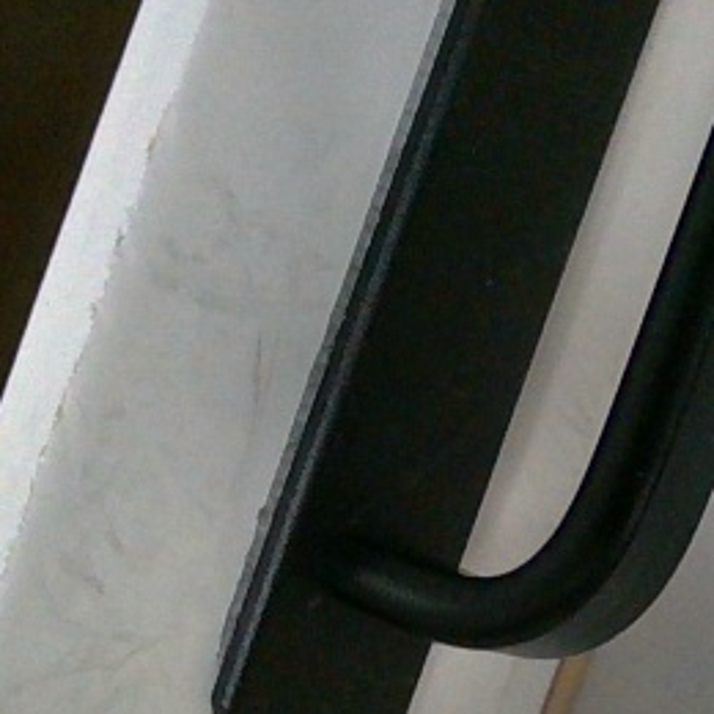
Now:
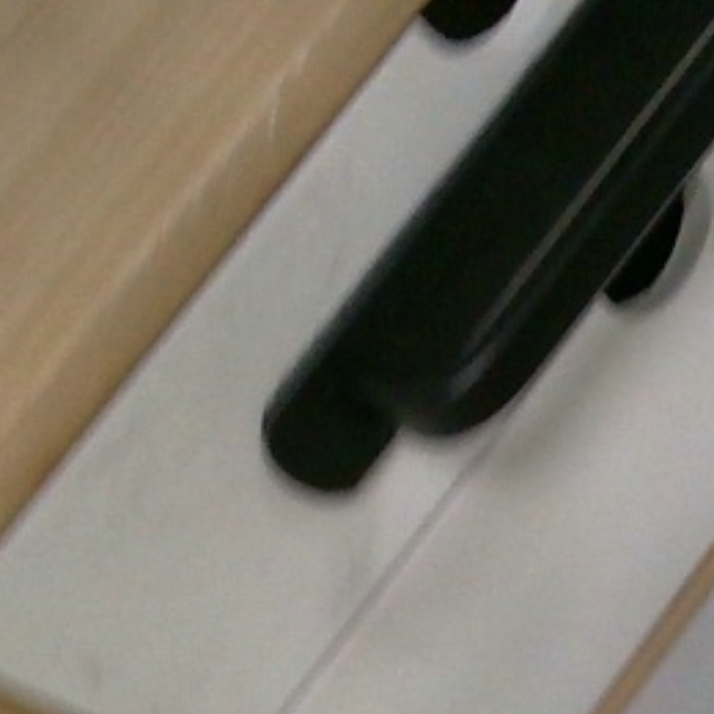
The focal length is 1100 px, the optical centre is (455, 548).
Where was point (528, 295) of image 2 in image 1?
moved
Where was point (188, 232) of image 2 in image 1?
out of view
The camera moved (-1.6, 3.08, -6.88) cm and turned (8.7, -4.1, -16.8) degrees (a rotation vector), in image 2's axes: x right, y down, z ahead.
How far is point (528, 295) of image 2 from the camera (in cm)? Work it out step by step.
Match in image 1: it moved, so can't triangulate
Estimated depth ≈ 19.3 cm
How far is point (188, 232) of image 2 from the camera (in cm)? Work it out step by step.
Match in image 1: out of view, so can't triangulate
Estimated depth ≈ 17.9 cm
